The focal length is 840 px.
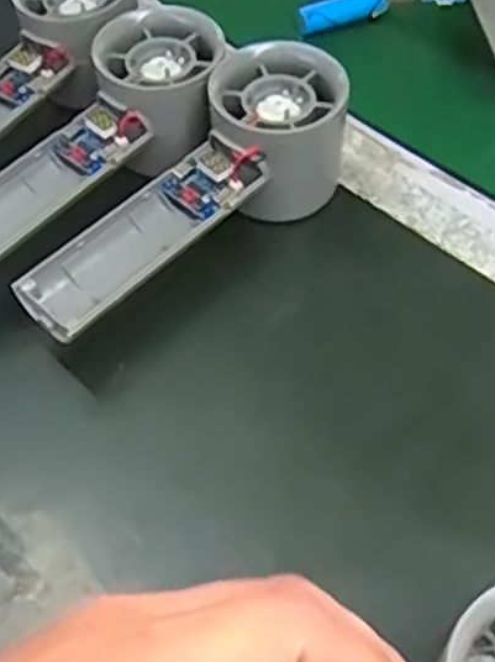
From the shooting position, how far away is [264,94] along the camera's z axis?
0.352 metres

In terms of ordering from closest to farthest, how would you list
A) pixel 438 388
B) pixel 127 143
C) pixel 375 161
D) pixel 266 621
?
pixel 266 621 → pixel 438 388 → pixel 127 143 → pixel 375 161

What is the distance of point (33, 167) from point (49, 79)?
0.052 meters

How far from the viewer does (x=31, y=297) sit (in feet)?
1.032

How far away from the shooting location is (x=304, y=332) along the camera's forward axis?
340mm

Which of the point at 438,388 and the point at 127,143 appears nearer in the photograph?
the point at 438,388

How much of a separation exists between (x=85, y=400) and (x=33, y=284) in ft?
0.163

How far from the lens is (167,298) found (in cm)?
34.8

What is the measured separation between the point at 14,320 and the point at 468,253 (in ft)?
0.633

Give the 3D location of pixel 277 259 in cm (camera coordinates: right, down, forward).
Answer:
(1.3, -3.0, 35.8)

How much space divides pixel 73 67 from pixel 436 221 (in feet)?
0.594

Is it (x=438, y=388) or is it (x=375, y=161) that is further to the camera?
(x=375, y=161)

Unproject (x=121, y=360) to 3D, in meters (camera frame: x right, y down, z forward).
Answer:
(-0.050, 0.011, 0.337)

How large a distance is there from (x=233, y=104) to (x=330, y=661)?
9.41 inches

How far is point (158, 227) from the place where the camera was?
0.347 metres

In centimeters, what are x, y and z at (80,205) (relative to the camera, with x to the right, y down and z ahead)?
(-6.9, -5.2, 34.5)

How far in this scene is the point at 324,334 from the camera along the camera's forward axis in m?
0.339

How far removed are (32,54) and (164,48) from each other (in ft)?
0.205

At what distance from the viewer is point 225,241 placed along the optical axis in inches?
14.15

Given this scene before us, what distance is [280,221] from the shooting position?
0.366 metres

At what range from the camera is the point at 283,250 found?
361 mm

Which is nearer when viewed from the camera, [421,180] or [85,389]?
[85,389]

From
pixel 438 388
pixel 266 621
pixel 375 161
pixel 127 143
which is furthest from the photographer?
pixel 375 161
